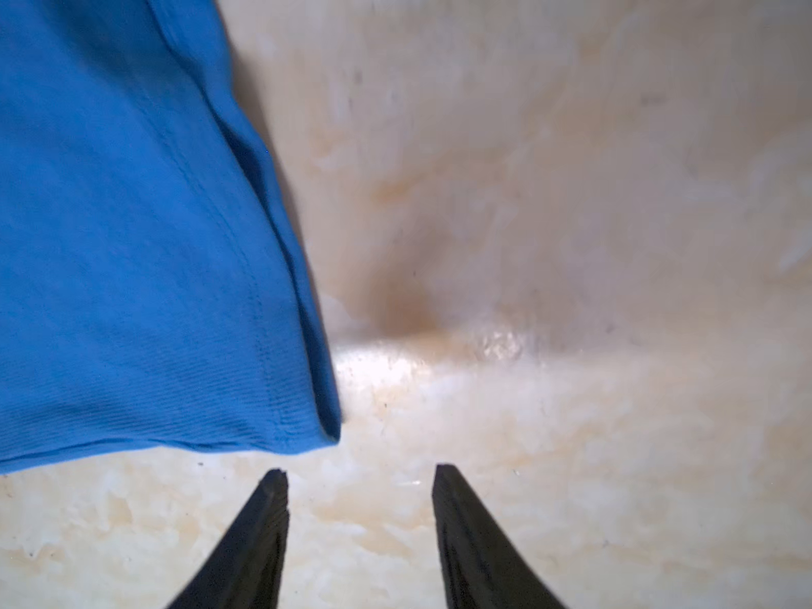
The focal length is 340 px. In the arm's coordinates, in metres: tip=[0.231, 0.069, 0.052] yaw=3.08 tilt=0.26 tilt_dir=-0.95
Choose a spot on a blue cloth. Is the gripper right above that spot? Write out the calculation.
Blue cloth: pixel (89, 310)
Going straight down, the gripper lands at: (373, 408)
Error right in the image: about -0.109 m
Error up in the image: about 0.035 m
Image right, in the arm's axes = (cos(yaw), sin(yaw)) = (cos(3.08), sin(3.08)) = (-0.998, 0.062)
Image up, in the arm's axes = (-sin(yaw), cos(yaw)) = (-0.062, -0.998)
Move = error right * image right + error up * image up = -0.109 * (-0.998, 0.062) + 0.035 * (-0.062, -0.998) = (0.107, -0.042) m
New position = tip + move = (0.231, 0.069) + (0.107, -0.042) = (0.338, 0.027) m
Distance to move = sqrt(0.107^2 + (-0.042)^2) = 0.115 m
Lined up (within 0.02 m)? 0.115 >= 0.02, so no
